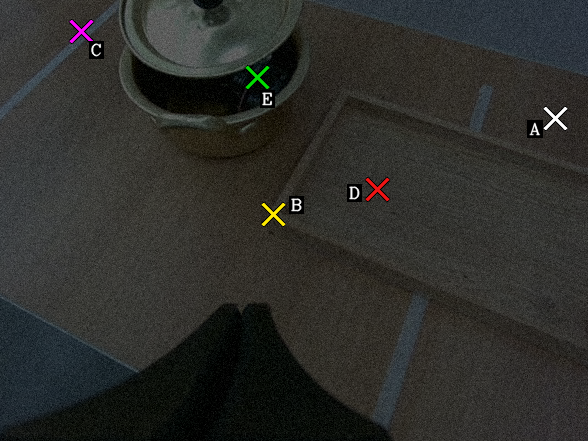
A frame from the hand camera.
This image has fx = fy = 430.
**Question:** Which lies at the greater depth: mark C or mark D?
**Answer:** Mark C.

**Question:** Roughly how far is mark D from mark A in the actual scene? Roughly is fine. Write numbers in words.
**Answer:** Twenty-one centimetres.

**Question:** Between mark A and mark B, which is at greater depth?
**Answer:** Mark A.

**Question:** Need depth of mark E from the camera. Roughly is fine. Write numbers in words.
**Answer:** Thirty-six centimetres.

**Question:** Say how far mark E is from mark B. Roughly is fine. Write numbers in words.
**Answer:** Twelve centimetres.

